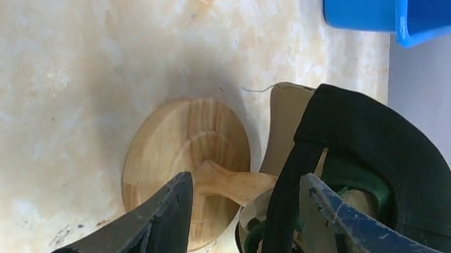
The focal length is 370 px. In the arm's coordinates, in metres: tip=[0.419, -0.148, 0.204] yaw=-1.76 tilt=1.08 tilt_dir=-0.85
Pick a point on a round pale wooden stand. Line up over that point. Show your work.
Round pale wooden stand: at (198, 137)
Spot straight below the gripper: (56, 144)
Offset right in the image ~ 0.123 m
Offset up in the image ~ -0.003 m
Image right, in the arm's axes = (cos(yaw), sin(yaw)) = (cos(-1.76), sin(-1.76)) = (-0.188, -0.982)
Image up, in the arm's axes = (-sin(yaw), cos(yaw)) = (0.982, -0.188)
Move = offset right * image right + offset up * image up = 0.123 * (-0.188, -0.982) + (-0.003) * (0.982, -0.188) = (-0.026, -0.120) m
Goal = tip + move = (0.419, -0.148) + (-0.026, -0.120) = (0.393, -0.268) m
Distance to move = sqrt((-0.026)**2 + (-0.120)**2) = 0.123 m
Lined up before the move (within 0.02 m)? 0.123 >= 0.02, so no
